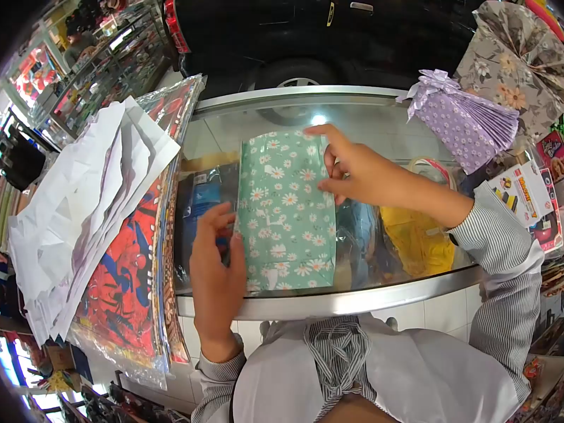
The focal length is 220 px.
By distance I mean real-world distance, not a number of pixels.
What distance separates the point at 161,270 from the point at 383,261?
1.315 ft

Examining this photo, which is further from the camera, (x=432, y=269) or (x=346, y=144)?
(x=432, y=269)

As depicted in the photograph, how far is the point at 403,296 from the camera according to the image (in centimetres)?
23.1

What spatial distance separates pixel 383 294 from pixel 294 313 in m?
0.11

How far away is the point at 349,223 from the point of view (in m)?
0.42

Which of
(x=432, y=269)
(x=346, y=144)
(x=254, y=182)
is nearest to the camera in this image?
(x=346, y=144)

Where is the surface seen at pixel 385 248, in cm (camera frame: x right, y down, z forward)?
(21.4, 7.7, 41.0)

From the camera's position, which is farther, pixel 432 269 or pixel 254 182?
pixel 432 269

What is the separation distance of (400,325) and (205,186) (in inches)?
56.43

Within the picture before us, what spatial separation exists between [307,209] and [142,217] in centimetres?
23.1

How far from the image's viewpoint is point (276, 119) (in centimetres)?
147.9

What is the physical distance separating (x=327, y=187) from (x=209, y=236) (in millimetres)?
143

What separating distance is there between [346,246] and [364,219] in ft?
0.25

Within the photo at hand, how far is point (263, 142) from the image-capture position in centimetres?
29.9

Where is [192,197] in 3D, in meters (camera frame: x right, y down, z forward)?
(-0.206, -0.032, 0.472)

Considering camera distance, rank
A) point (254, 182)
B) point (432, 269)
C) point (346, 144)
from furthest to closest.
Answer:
1. point (432, 269)
2. point (254, 182)
3. point (346, 144)

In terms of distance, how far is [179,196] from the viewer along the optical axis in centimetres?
47.5

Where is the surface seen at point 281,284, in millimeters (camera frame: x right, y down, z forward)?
(-2, 85, 241)

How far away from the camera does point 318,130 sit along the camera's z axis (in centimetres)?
23.4

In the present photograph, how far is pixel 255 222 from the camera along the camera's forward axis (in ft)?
0.89

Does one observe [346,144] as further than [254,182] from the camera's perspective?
No

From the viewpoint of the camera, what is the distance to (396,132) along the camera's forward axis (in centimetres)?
172.2

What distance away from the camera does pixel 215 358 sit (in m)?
0.23
